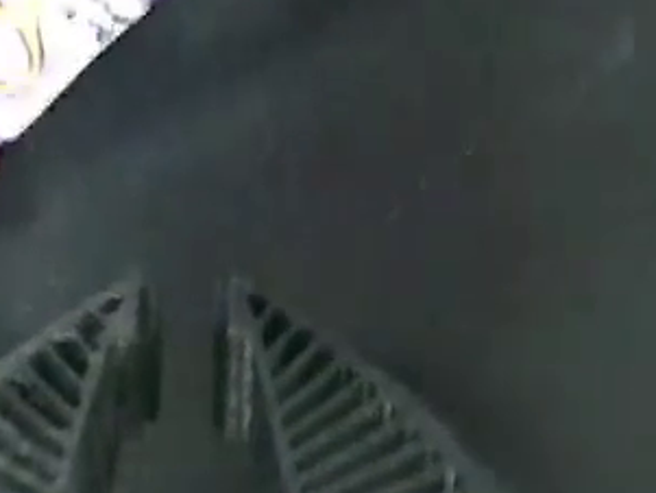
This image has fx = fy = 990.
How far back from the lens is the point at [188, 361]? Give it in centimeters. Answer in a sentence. It's 16.1 cm away.
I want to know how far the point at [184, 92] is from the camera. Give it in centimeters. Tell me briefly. Looks like 16.1 cm.
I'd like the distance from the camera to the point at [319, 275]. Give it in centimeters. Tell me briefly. 16.8 cm or so.
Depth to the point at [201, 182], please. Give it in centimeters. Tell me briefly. Close to 16.2 cm.
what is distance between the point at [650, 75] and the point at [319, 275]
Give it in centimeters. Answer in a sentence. The distance is about 7.2 cm.
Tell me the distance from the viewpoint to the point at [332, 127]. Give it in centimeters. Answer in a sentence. I'd estimate 16.8 cm.
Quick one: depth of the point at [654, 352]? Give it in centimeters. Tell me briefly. Approximately 18.5 cm.
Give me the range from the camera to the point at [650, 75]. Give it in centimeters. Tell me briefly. Maybe 18.5 cm.
